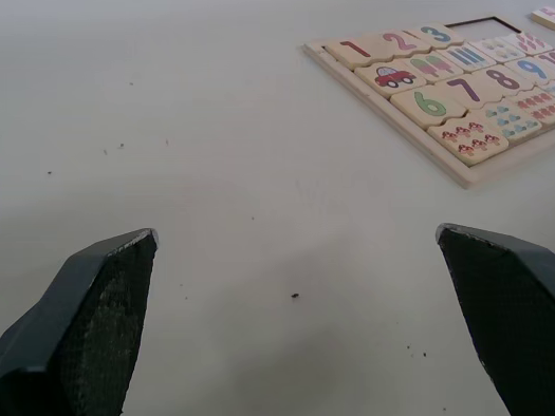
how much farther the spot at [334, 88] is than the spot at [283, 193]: 2 in
